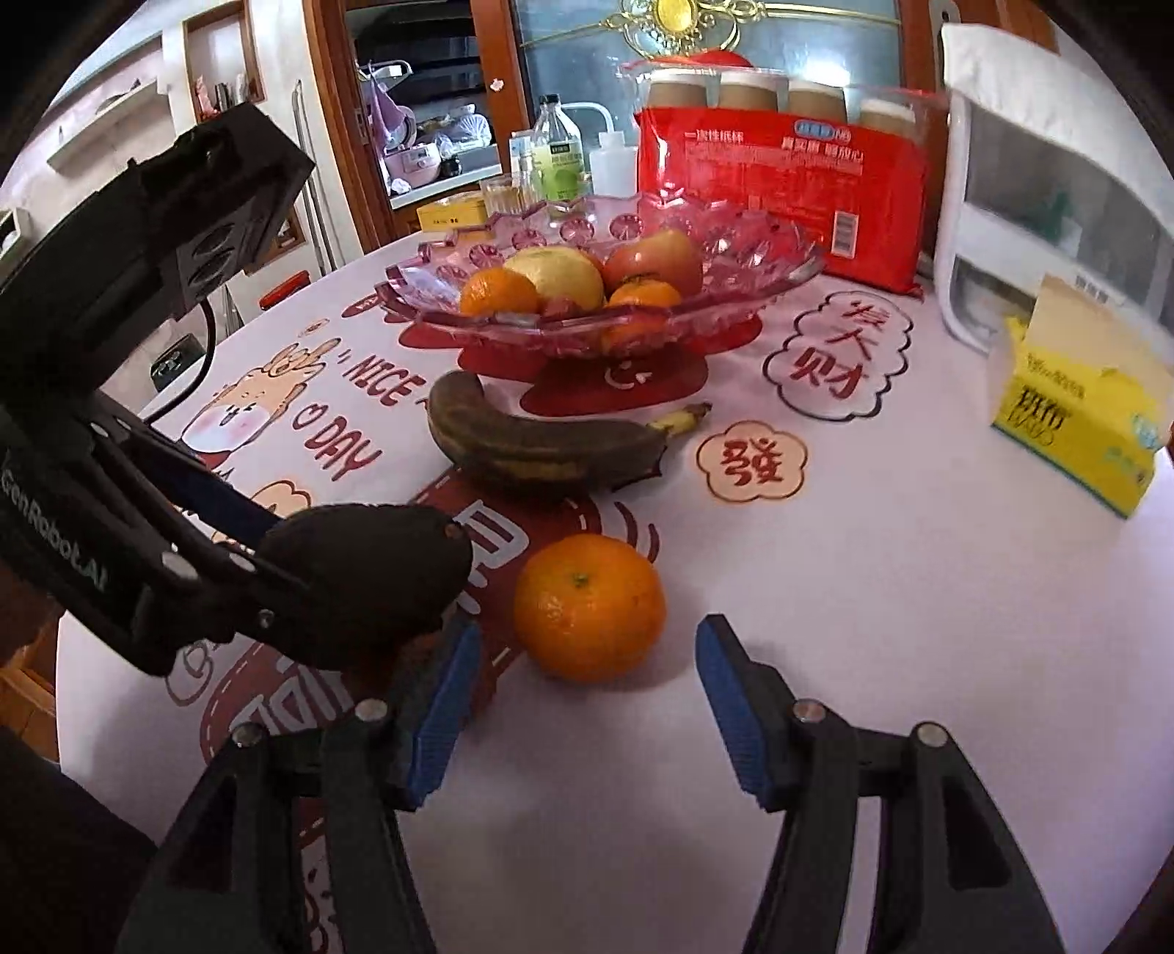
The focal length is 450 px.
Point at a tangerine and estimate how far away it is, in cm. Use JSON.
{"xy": [588, 601], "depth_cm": 11.7}
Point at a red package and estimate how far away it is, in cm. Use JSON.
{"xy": [850, 183], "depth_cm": 26.0}
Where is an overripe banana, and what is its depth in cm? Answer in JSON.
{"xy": [499, 448], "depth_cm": 17.3}
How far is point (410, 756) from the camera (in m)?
0.065
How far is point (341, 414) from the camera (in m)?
0.263
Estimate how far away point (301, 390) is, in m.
0.301
